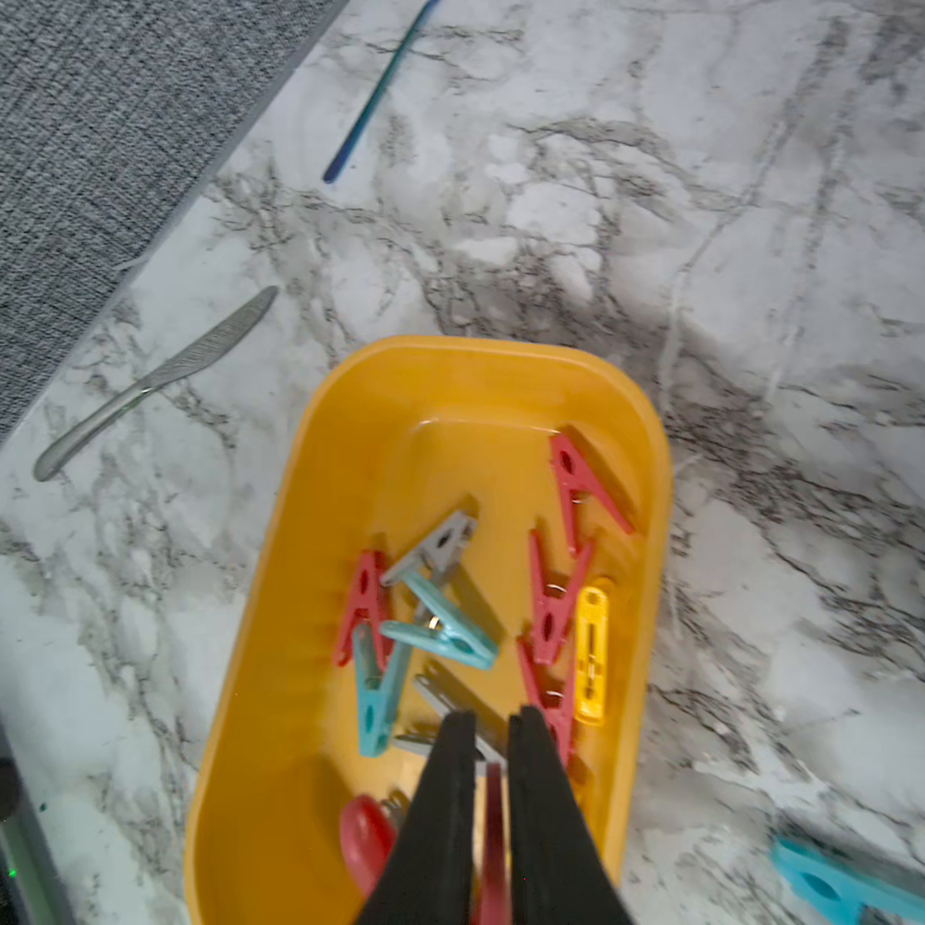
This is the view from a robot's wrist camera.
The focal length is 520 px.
If the image were flipped only top to bottom, which side of the teal clothespin near (455,640) would the yellow clothespin near (594,595) be on, left or right?
right
If a tool sits on the left side of the yellow clothespin near (594,595) in the camera's view and pushes it sideways, will the yellow clothespin near (594,595) move away from the gripper?
yes
In a y-up frame laid over the photo, is the y component of the offset vector from the teal clothespin near (455,640) toward the red clothespin near (568,464) positive or negative?
positive
Treated as a south-up map, would the teal clothespin near (455,640) lie to the south of the red clothespin near (568,464)?
no
